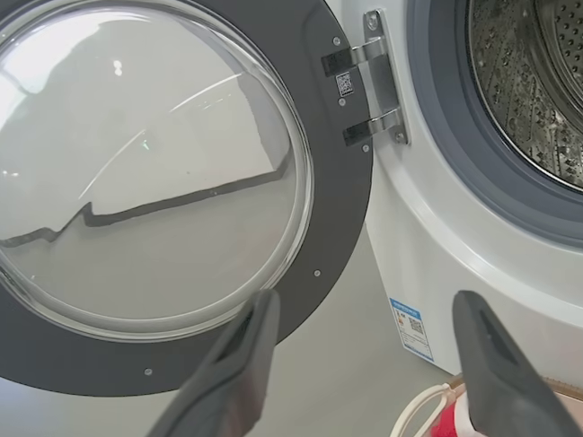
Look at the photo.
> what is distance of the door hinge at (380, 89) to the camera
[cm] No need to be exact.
44 centimeters
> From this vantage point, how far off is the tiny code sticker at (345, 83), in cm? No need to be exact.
42 centimeters
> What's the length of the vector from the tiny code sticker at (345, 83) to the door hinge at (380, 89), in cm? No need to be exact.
4 centimeters
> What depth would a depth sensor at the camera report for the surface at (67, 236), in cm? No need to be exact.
38 centimeters
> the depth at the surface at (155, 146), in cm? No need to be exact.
38 centimeters
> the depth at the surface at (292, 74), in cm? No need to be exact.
40 centimeters
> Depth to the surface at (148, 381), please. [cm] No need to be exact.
43 centimeters
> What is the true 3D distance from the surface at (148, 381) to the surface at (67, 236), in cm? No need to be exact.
16 centimeters
